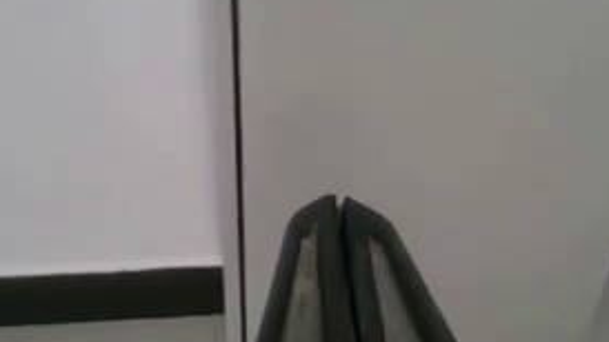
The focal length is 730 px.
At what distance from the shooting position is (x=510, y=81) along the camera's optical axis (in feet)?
1.376

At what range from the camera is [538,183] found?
0.466m

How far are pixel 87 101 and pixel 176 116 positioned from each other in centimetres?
9.0

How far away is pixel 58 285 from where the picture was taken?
852 millimetres

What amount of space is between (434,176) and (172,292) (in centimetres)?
51.4

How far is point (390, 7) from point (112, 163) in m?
0.476

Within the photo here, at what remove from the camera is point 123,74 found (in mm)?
725

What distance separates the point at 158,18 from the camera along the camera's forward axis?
2.289 ft

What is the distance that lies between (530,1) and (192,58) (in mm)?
403

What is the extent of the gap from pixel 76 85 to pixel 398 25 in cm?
43.4

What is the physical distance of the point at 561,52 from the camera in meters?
0.413

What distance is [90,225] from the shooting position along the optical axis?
82.4 cm

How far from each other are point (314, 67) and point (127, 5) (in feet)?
1.157

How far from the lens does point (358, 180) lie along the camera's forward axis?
442mm

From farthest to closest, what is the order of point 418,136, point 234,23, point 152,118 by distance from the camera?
point 152,118 > point 418,136 > point 234,23

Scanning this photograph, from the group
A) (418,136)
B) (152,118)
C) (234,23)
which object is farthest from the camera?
(152,118)

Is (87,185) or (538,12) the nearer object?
(538,12)

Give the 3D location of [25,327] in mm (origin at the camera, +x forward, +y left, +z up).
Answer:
(870, 347, -194)

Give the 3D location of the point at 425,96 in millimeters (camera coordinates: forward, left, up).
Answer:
(416, -67, 41)

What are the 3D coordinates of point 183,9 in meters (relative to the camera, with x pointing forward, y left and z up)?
(0.696, 0.115, 0.150)

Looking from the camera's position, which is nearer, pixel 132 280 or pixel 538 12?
pixel 538 12

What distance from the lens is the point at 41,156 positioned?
765 mm

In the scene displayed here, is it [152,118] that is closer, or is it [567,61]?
[567,61]
